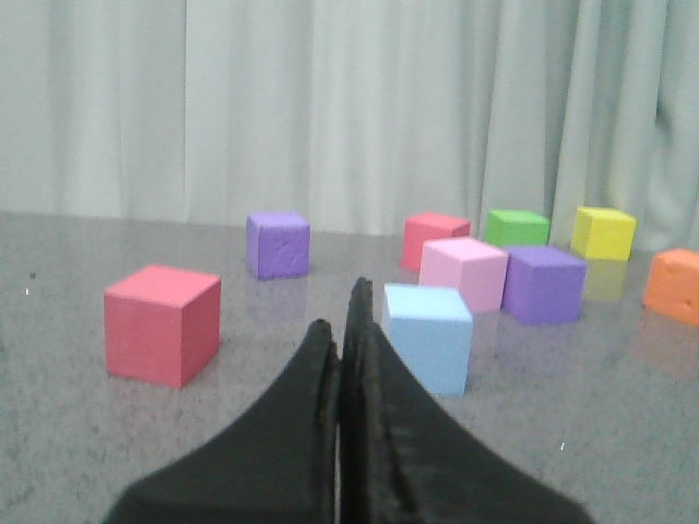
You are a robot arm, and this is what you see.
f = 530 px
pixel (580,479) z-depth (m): 0.312
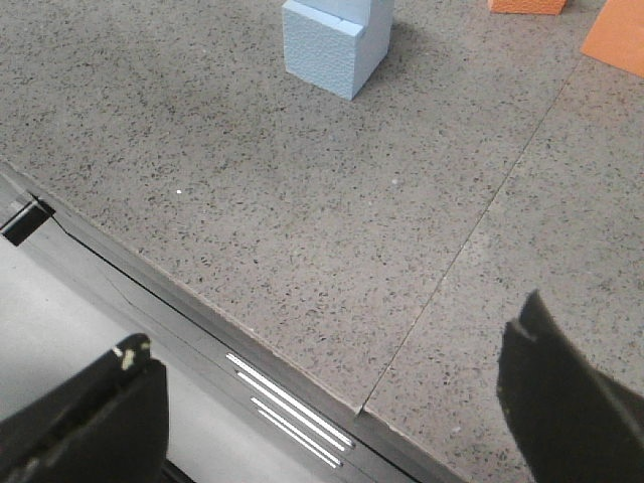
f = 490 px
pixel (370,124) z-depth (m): 0.369
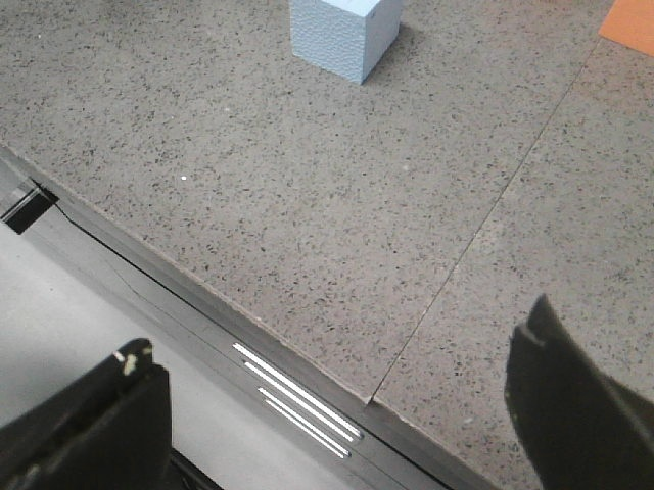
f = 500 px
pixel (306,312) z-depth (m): 0.291
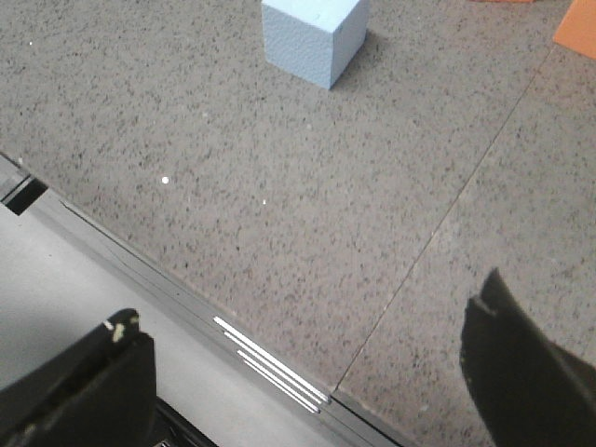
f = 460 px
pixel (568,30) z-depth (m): 0.375
